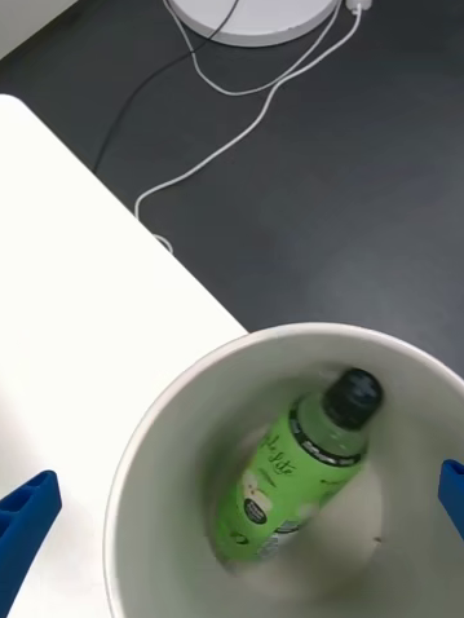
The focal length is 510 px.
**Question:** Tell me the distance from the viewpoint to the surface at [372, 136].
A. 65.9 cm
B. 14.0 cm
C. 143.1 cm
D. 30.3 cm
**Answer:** C. 143.1 cm

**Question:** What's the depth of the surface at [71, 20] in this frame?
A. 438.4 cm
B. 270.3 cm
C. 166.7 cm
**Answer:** C. 166.7 cm

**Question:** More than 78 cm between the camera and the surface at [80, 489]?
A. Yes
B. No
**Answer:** B. No

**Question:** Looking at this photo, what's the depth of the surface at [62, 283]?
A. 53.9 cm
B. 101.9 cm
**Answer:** A. 53.9 cm

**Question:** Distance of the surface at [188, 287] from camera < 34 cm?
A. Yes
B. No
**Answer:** B. No

